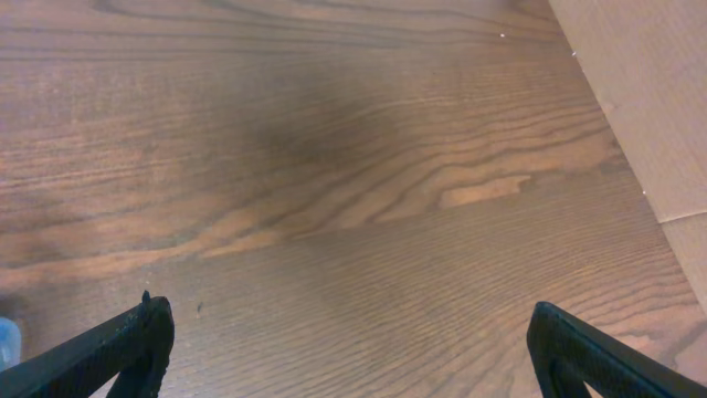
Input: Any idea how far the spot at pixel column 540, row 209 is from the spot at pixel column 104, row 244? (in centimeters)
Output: 40.9 cm
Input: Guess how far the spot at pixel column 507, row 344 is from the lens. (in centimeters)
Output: 32.4 cm
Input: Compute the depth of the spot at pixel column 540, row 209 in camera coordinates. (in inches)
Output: 15.1 in
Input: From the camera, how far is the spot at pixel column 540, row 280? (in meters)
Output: 0.356 m
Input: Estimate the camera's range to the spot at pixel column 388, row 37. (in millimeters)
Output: 411 mm
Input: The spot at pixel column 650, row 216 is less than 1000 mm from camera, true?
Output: Yes
